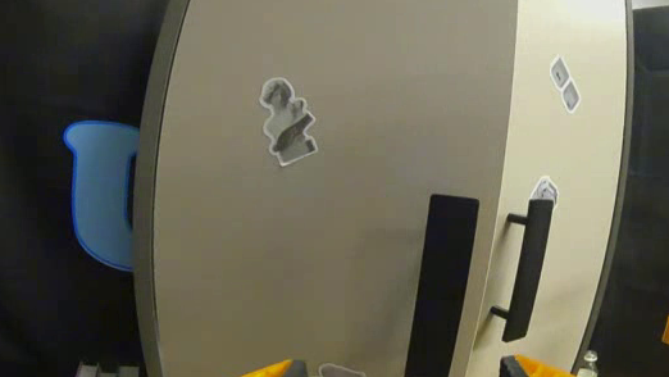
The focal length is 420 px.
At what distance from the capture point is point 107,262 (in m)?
0.747

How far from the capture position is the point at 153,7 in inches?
28.89

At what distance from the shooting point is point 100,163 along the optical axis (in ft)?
2.384

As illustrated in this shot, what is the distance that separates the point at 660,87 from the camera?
1110 millimetres

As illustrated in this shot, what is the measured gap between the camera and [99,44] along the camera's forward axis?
687 mm

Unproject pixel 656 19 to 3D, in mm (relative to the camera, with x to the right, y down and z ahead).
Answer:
(1189, -731, 1064)

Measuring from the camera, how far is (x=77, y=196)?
705 millimetres

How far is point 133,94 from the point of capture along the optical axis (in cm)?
74.6

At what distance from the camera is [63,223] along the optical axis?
2.267 feet

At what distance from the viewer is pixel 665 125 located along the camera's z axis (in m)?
1.101
